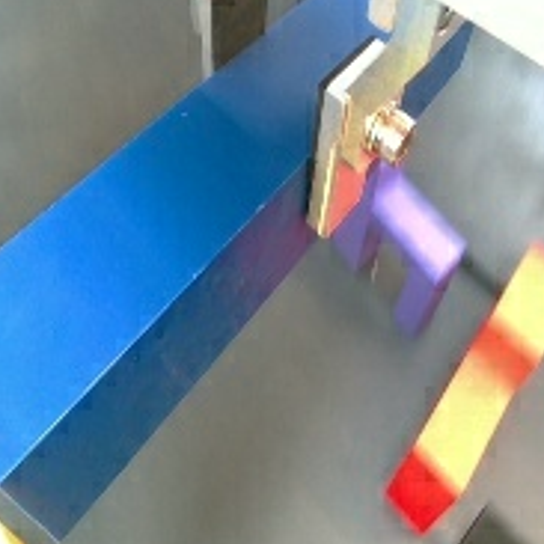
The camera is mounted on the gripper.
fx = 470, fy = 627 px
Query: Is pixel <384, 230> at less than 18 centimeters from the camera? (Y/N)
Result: N
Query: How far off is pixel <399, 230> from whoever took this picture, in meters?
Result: 0.337 meters
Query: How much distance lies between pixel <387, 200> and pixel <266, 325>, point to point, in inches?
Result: 4.6 inches
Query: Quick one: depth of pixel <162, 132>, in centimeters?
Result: 13.8 centimeters
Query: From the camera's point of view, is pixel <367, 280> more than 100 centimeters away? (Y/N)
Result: N
